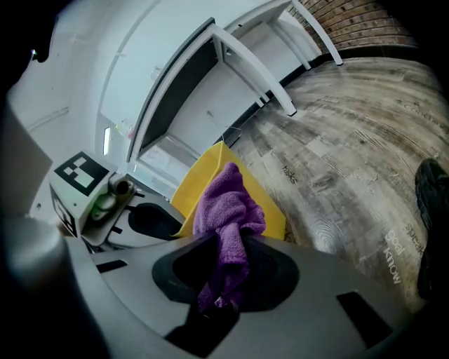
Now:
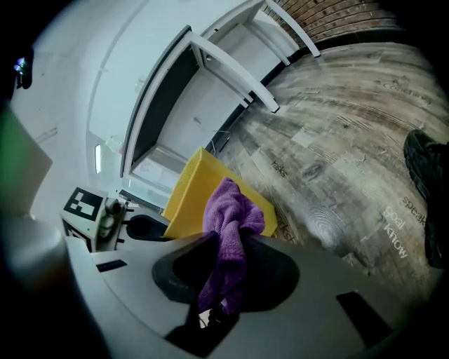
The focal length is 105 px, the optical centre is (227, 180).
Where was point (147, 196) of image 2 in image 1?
[151, 183]
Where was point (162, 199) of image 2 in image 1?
[165, 188]
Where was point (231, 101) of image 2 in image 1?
[247, 98]
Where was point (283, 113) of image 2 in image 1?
[299, 118]
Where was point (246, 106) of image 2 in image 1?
[261, 105]
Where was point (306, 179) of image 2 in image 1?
[316, 190]
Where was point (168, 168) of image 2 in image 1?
[176, 158]
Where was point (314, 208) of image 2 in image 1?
[320, 220]
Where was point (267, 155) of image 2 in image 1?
[279, 158]
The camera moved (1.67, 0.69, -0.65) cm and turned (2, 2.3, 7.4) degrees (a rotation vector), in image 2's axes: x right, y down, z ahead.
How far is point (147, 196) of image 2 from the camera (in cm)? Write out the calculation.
Match in image 1: (151, 183)
Lens distortion: too large to triangulate
Depth ≈ 236.4 cm
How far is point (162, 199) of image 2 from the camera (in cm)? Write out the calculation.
Match in image 1: (165, 188)
Lens distortion: too large to triangulate
Depth ≈ 252.1 cm
